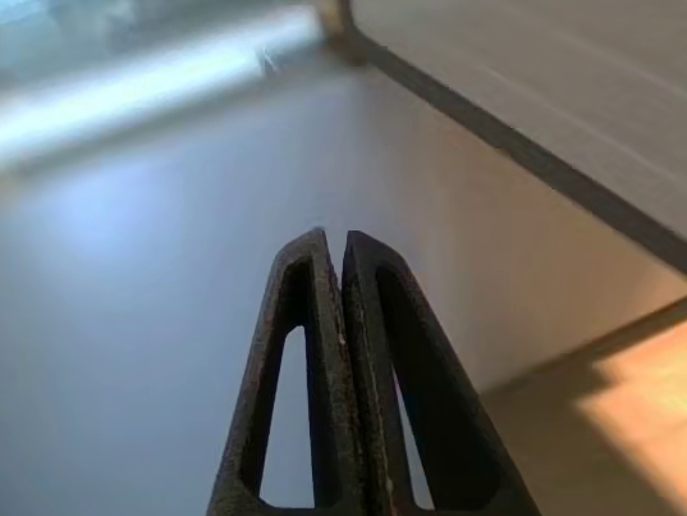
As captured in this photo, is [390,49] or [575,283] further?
[575,283]

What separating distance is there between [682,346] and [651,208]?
1.15m

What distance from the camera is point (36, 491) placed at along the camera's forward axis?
0.92 meters

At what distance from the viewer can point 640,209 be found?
55.0 centimetres

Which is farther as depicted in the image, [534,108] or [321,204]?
[321,204]

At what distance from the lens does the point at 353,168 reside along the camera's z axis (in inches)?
35.22

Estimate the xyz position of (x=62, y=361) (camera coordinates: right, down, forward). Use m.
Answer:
(-0.295, 0.108, 0.838)

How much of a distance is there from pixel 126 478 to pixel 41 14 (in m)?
0.54

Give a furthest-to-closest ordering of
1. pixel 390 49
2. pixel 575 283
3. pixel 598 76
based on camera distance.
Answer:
pixel 575 283, pixel 390 49, pixel 598 76

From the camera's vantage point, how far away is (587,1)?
513mm

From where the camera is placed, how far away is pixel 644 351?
1.58 m

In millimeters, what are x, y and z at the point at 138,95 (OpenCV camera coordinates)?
(-202, -159, 796)

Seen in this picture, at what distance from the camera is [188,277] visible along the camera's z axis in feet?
2.82

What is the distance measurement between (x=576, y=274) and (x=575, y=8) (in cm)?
85.2

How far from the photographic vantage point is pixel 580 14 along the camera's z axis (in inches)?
20.68

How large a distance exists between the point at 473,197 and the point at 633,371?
0.65 meters

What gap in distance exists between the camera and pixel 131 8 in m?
0.82

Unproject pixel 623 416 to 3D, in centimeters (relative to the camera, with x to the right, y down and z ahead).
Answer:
(47.9, 27.5, 147.1)

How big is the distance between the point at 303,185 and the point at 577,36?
1.278 ft

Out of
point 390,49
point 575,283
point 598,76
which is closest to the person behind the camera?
point 598,76

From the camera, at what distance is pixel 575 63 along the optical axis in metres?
0.55

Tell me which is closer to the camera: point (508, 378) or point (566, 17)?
point (566, 17)

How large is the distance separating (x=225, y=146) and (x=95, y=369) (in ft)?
0.92
